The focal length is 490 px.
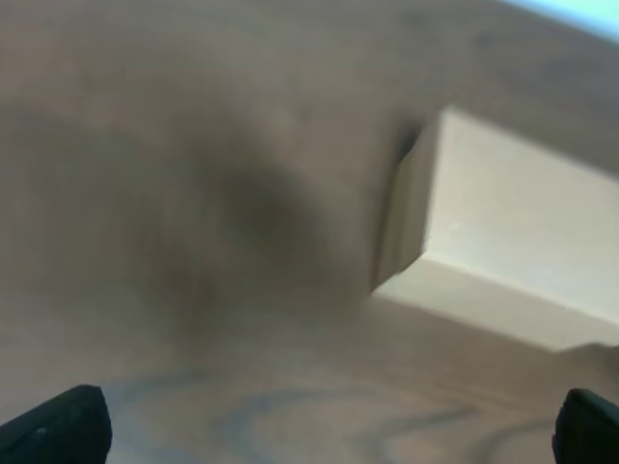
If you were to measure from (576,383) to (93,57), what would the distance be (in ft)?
1.74

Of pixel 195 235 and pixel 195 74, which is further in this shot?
pixel 195 74

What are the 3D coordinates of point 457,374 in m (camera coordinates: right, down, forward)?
(0.128, 0.123, 0.411)

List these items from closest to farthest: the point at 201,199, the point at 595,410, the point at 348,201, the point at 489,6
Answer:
the point at 595,410, the point at 201,199, the point at 348,201, the point at 489,6

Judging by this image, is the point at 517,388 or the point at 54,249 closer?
the point at 54,249

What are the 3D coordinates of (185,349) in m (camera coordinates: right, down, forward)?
(-0.092, 0.088, 0.364)

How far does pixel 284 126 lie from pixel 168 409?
0.27 metres

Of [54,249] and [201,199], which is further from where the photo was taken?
[201,199]

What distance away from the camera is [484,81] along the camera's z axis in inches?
21.99

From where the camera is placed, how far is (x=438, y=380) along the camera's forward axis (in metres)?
0.41

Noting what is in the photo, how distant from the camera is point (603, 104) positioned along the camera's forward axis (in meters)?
0.60

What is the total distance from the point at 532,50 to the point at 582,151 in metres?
0.15

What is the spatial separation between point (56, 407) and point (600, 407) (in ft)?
0.30

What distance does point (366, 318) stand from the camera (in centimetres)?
41.0

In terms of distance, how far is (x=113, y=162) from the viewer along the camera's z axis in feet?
1.33

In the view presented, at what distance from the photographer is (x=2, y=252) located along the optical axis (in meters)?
0.36

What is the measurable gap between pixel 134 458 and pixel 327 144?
1.006 ft

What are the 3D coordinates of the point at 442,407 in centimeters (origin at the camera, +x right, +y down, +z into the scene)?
(11.1, 14.6, 39.7)

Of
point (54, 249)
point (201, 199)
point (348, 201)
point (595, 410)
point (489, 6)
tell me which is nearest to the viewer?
point (595, 410)

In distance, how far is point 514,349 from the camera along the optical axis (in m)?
0.43

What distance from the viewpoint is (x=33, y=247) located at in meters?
0.36

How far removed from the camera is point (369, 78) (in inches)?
20.20

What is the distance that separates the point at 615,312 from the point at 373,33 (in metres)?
0.37
